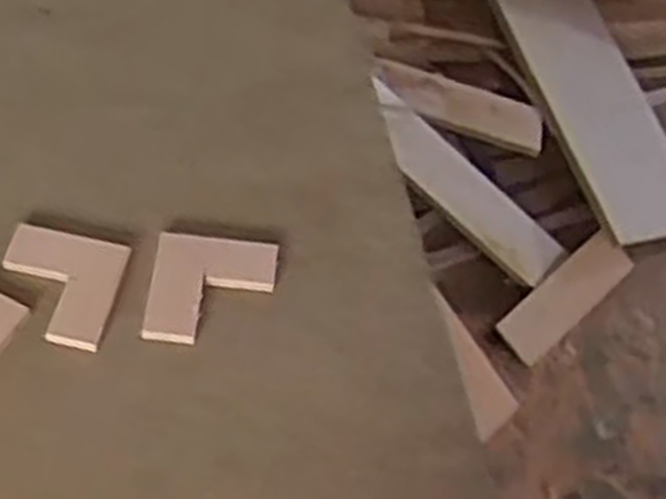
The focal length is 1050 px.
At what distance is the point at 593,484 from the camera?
1510 millimetres

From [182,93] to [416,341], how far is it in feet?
0.980

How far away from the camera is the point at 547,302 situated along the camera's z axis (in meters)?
1.674

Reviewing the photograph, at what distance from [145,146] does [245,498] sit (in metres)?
0.320

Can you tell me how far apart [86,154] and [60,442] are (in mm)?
262

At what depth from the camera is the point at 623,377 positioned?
1.696m

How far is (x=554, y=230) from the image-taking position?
5.883 feet

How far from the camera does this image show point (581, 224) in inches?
70.53

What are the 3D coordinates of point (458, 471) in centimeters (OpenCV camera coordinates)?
(8.2, 14.8, 71.0)

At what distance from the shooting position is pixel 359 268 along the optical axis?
78.1 centimetres

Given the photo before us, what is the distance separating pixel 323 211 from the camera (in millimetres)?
822

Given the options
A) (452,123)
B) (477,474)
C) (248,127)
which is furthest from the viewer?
(452,123)

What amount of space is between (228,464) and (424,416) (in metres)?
0.141

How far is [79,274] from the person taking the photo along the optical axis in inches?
29.84

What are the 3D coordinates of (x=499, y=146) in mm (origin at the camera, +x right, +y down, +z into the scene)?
(262, -164, 1725)

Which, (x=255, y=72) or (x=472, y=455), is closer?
(x=472, y=455)

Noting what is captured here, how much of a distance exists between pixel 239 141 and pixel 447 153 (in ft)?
2.801

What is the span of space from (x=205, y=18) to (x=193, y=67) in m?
0.066

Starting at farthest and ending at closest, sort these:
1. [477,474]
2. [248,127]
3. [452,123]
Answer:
[452,123] > [248,127] > [477,474]

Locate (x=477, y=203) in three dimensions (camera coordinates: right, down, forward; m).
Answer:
(0.225, -0.072, 1.700)

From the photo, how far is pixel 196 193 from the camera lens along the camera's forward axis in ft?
2.663

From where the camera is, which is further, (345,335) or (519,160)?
(519,160)

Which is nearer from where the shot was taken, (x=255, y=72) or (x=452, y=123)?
(x=255, y=72)
